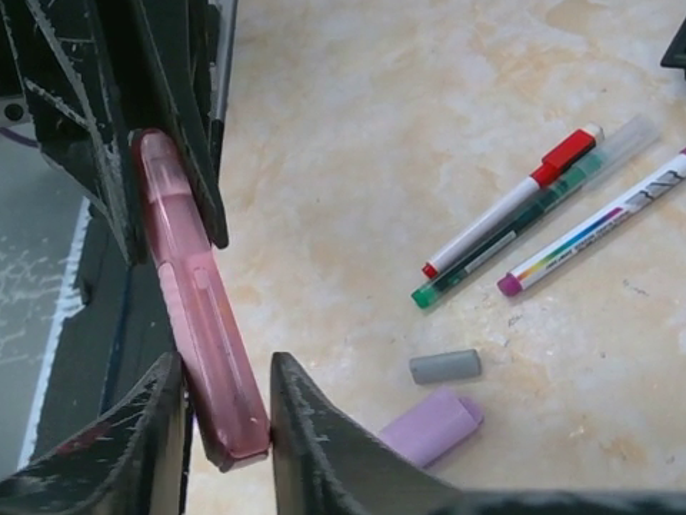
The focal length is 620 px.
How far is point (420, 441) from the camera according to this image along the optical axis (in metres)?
0.273

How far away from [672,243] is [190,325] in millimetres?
244

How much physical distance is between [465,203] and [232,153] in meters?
0.187

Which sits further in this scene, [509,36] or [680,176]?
[509,36]

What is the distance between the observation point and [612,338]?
0.285 meters

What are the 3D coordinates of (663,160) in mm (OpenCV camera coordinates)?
(150, -45, 321)

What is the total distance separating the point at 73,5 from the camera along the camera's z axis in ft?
0.463

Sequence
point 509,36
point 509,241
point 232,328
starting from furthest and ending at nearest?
1. point 509,36
2. point 509,241
3. point 232,328

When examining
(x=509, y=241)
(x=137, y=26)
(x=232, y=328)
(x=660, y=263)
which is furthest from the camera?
(x=509, y=241)

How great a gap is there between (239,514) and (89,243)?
9.97 inches

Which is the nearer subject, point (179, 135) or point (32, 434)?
point (179, 135)

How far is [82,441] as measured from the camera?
0.087m

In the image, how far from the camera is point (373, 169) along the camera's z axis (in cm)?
39.1

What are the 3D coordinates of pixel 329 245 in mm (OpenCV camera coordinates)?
(-9, -7, 373)

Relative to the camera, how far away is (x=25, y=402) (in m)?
0.393

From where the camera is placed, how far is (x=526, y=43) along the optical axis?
39.7 cm

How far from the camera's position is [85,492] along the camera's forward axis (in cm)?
6.5

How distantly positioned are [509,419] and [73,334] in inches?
11.46

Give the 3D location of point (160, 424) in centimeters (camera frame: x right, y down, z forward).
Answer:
(-2.9, 2.7, 9.6)

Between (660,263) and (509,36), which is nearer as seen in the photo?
(660,263)

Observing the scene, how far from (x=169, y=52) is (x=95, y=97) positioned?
0.072ft

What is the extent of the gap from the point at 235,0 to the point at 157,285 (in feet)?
0.991

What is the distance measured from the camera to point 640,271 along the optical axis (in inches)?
11.66
